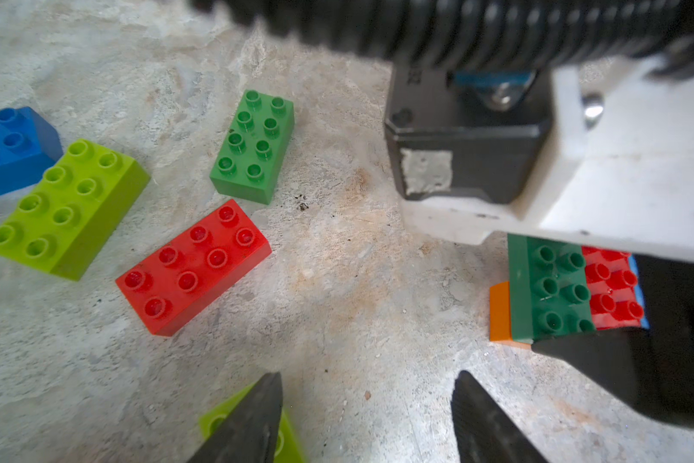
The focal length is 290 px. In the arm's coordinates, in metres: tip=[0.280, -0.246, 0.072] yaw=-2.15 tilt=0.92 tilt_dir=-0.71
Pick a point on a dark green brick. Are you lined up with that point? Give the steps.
Dark green brick: pixel (547, 265)
Where the gripper would land if it went straight down: (348, 374)
Error right in the image: about 0.096 m
Error up in the image: about 0.047 m
Image right, in the arm's axes = (cos(yaw), sin(yaw)) = (cos(-2.15), sin(-2.15)) = (-0.547, -0.837)
Image up, in the arm's axes = (-sin(yaw), cos(yaw)) = (0.837, -0.547)
Move = error right * image right + error up * image up = 0.096 * (-0.547, -0.837) + 0.047 * (0.837, -0.547) = (-0.013, -0.106) m
Target = tip + move = (0.280, -0.246) + (-0.013, -0.106) = (0.267, -0.352) m
Distance to move = sqrt((-0.013)^2 + (-0.106)^2) = 0.107 m
Lined up (within 0.02 m)? 0.107 >= 0.02, so no
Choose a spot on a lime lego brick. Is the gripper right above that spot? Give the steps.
Lime lego brick: pixel (60, 225)
Where the gripper would land if it went straight down: (348, 374)
Error right in the image: about -0.138 m
Error up in the image: about 0.059 m
Image right, in the arm's axes = (cos(yaw), sin(yaw)) = (cos(-2.15), sin(-2.15)) = (-0.547, -0.837)
Image up, in the arm's axes = (-sin(yaw), cos(yaw)) = (0.837, -0.547)
Move = error right * image right + error up * image up = -0.138 * (-0.547, -0.837) + 0.059 * (0.837, -0.547) = (0.125, 0.083) m
Target = tip + move = (0.280, -0.246) + (0.125, 0.083) = (0.405, -0.163) m
Distance to move = sqrt(0.125^2 + 0.083^2) = 0.150 m
Lined up (within 0.02 m)? 0.150 >= 0.02, so no
